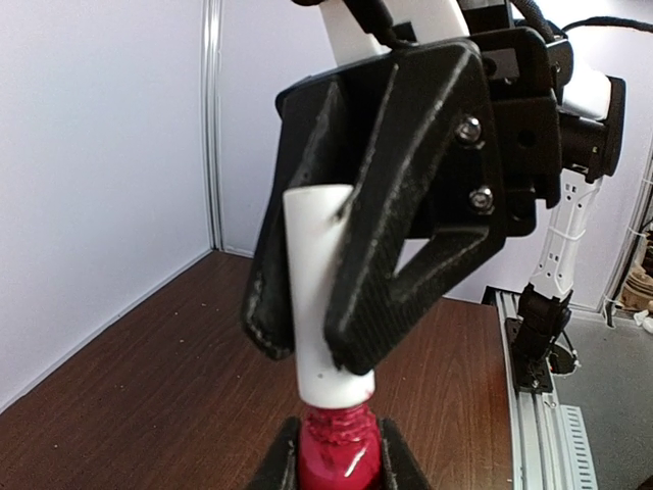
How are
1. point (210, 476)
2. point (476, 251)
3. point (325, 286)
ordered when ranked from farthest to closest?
point (210, 476) → point (476, 251) → point (325, 286)

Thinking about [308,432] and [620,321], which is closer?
[308,432]

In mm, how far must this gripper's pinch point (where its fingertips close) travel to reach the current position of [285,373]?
435

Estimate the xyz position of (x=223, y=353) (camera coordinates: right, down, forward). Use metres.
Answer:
(-0.183, 0.161, 0.529)

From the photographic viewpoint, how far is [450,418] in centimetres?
42.9

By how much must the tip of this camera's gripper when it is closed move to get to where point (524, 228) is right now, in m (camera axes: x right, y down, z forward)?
(0.063, -0.062, 0.012)

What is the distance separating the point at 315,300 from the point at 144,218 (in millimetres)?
716

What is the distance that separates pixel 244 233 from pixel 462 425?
695 mm

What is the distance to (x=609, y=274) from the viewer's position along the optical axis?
0.626m

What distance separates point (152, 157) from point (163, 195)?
0.092 meters

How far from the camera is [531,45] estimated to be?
0.248ft

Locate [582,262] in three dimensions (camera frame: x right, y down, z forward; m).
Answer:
(0.562, 0.017, 0.645)

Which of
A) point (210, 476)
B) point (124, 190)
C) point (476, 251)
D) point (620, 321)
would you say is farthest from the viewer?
point (620, 321)

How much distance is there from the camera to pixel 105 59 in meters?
0.459

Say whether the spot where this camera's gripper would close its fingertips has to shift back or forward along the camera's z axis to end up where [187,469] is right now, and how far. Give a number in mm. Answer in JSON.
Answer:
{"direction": "forward", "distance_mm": 240}

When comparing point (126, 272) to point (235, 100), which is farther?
point (235, 100)

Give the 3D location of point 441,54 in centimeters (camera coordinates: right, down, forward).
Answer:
(2.7, -5.1, 7.4)

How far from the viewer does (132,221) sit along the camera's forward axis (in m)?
0.619

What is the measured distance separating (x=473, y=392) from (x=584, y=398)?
0.674 feet

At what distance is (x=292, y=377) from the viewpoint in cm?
49.5

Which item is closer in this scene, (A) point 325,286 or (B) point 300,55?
(A) point 325,286

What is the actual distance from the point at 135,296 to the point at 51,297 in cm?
20.9

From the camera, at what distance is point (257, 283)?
6.6cm

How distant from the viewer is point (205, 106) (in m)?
0.758

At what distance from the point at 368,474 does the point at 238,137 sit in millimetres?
834

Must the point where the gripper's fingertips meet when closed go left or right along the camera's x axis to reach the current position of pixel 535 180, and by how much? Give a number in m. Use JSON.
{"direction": "right", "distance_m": 0.064}

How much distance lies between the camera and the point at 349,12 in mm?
99
